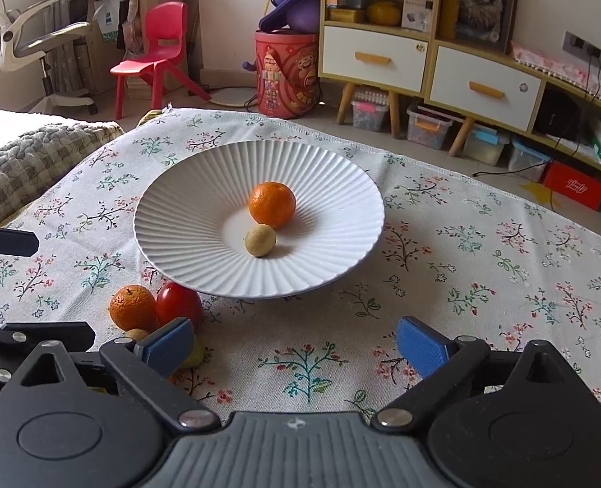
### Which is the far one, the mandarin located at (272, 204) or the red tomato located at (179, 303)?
the mandarin

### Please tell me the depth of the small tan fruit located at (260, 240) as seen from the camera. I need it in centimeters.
26.9 centimeters

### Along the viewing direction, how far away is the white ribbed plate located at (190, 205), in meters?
0.298 meters

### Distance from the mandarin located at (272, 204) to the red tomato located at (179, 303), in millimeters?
115 millimeters

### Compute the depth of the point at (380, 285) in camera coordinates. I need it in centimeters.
26.5 centimeters

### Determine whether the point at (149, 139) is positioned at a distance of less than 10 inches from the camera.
no

